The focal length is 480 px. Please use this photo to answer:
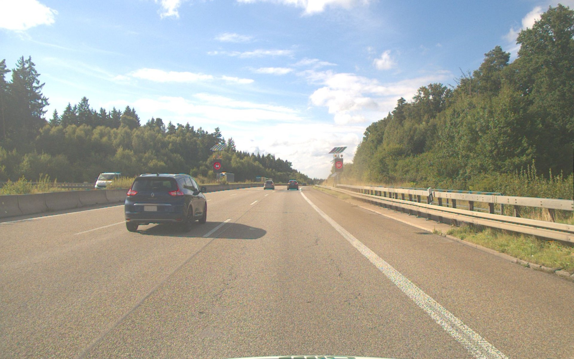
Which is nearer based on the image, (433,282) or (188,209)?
(433,282)

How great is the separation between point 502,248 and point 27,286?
908cm

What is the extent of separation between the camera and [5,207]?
18.4m

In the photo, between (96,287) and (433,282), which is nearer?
(96,287)

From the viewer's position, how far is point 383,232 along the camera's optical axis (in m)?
15.0

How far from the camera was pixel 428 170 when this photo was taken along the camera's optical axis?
77258 millimetres

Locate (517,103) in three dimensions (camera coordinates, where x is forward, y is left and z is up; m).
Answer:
(56.33, -26.39, 8.17)

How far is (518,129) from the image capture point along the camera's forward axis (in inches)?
2149

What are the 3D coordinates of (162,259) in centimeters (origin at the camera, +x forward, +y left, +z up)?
(923, 246, -151)

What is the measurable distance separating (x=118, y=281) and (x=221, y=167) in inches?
2826

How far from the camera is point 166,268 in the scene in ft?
27.4

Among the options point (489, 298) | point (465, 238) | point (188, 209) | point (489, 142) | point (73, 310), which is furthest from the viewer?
point (489, 142)

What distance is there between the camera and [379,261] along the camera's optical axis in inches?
369

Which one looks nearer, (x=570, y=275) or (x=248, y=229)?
(x=570, y=275)

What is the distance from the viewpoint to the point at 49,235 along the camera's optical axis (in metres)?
13.2

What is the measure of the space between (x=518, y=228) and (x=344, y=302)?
622 cm

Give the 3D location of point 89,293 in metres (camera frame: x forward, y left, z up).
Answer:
(6.52, 2.74, -1.50)

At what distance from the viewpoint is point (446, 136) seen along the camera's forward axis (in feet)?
219

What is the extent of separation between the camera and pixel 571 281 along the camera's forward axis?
7.71 meters

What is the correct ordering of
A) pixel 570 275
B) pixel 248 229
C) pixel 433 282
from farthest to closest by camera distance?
pixel 248 229
pixel 570 275
pixel 433 282

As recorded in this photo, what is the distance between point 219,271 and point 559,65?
260ft

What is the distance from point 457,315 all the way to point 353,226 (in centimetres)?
1117

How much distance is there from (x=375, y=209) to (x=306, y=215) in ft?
16.2
